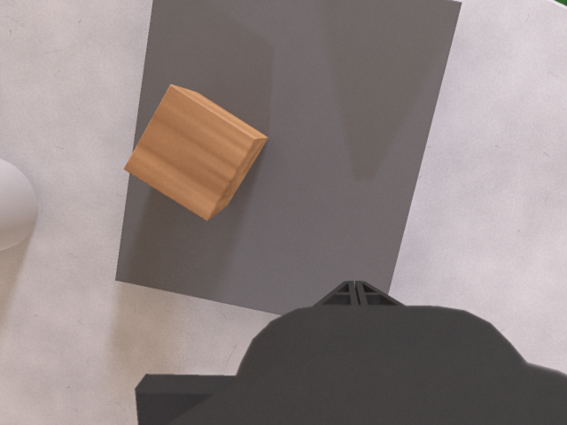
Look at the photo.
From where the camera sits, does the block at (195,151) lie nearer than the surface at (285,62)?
Yes
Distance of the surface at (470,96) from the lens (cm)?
About 19.9 centimeters from the camera.
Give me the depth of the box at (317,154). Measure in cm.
It's 18.6 centimeters away.
